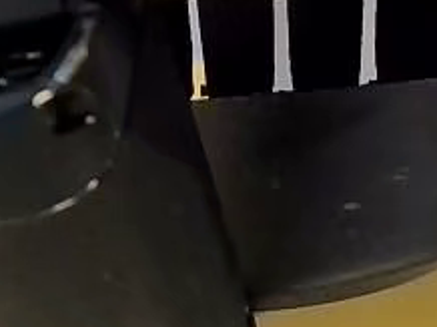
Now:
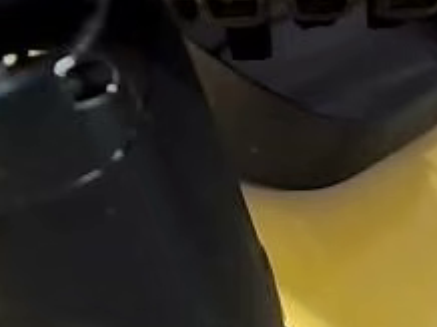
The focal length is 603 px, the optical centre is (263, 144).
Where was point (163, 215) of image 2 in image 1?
on the gripper
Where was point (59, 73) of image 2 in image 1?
moved
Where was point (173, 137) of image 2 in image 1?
on the gripper
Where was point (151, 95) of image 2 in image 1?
on the gripper
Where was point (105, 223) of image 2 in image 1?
on the gripper
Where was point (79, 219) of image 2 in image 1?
on the gripper
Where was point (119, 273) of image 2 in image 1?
on the gripper
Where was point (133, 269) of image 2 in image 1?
on the gripper
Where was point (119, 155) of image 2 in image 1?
on the gripper
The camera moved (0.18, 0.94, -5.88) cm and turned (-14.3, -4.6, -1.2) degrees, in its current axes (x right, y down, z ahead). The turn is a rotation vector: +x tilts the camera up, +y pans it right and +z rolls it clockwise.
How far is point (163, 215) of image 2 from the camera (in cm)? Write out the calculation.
Match in image 1: it moves with the camera, so can't triangulate
Estimated depth ≈ 6.3 cm
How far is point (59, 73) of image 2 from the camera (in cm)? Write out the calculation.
Match in image 1: it moved, so can't triangulate
Estimated depth ≈ 5.5 cm
